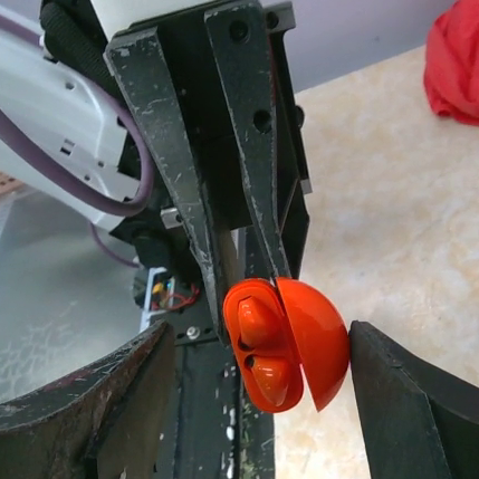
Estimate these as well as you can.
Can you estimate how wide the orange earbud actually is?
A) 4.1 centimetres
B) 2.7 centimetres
A)
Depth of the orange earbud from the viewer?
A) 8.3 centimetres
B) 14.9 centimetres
B)
